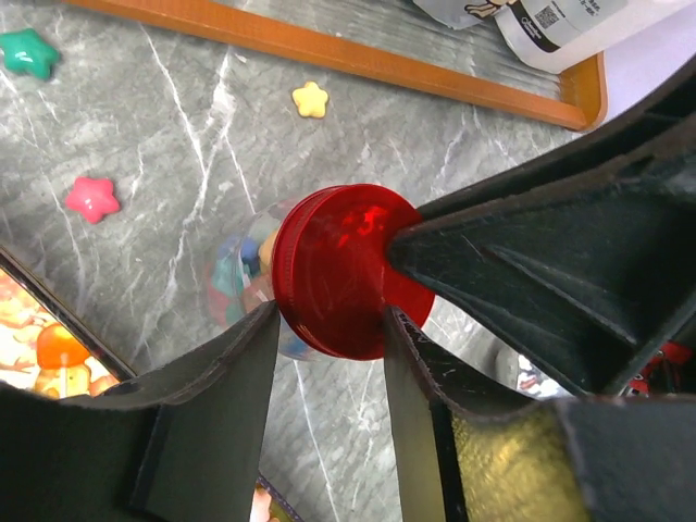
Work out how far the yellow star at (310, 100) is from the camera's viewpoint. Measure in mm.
276

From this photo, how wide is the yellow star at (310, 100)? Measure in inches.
0.9

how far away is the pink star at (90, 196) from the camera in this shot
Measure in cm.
21.5

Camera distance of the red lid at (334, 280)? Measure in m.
0.145

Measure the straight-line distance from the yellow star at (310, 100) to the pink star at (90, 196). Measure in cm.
14.3

